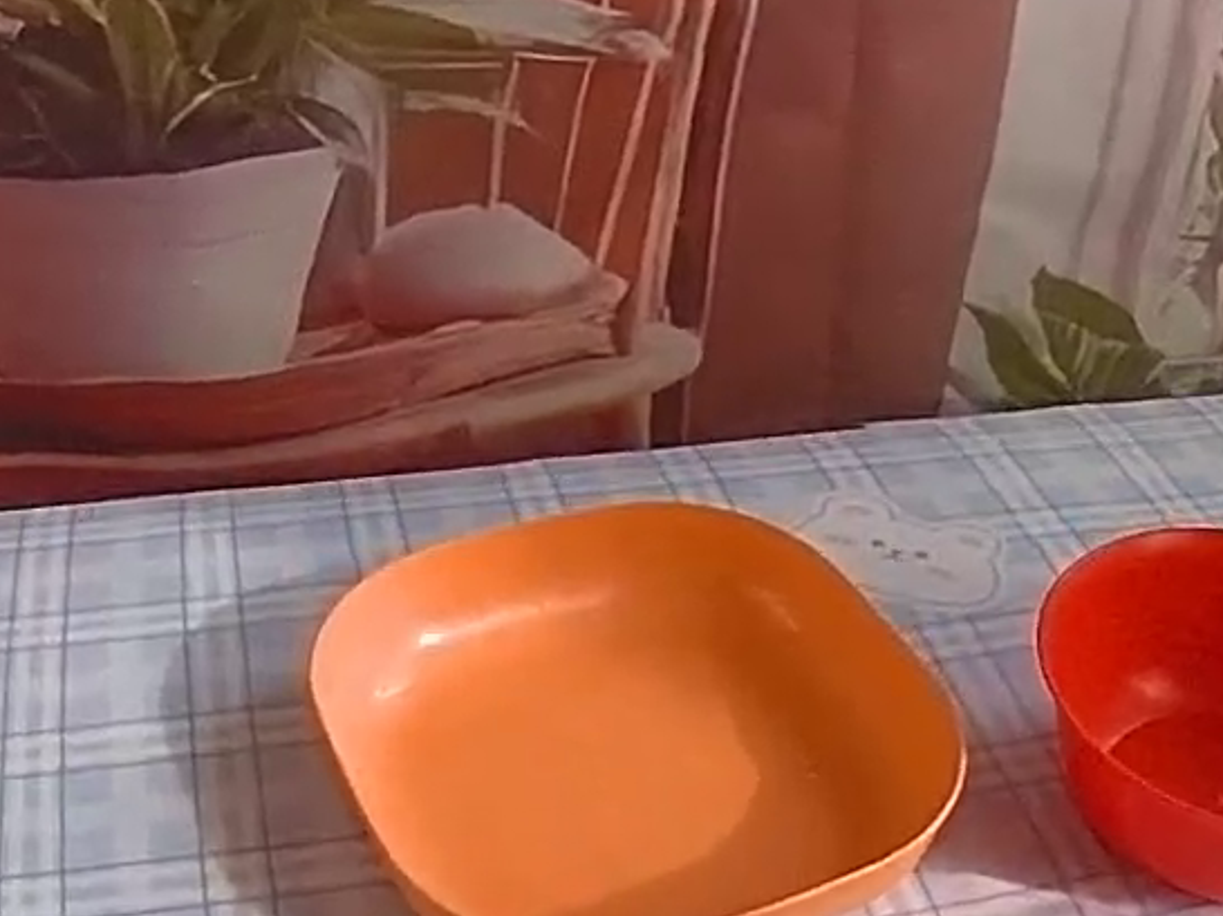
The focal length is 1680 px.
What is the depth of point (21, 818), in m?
0.390
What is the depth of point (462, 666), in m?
0.438
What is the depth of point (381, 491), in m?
0.525
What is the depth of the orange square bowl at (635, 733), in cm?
42.2
